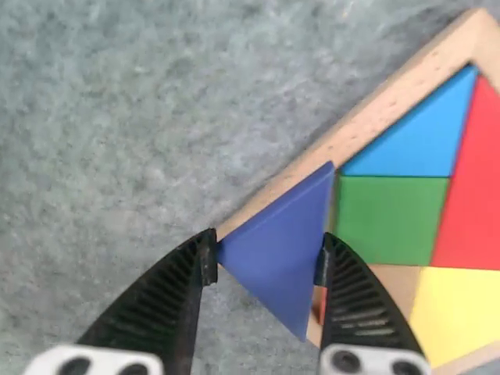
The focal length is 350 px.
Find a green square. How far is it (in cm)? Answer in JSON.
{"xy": [387, 215], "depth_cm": 13.3}
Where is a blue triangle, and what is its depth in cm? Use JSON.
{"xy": [419, 146], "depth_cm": 11.9}
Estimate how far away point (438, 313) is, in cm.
15.7
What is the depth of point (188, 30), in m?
0.119
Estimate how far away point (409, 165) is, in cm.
12.3
